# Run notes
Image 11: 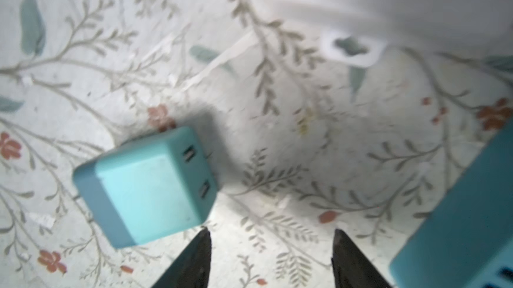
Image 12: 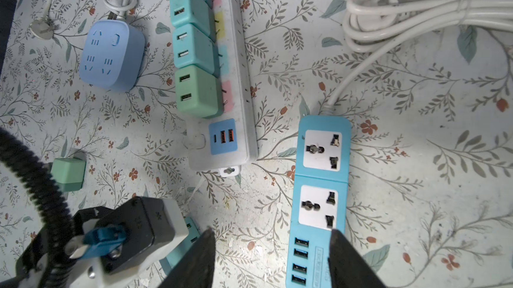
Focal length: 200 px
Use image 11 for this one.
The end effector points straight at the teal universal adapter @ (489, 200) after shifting 3.9 in right and 0.8 in up.
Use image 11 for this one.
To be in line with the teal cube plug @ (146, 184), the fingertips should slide 2.0 in left.
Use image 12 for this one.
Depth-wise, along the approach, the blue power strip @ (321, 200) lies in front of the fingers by 2.9 in.
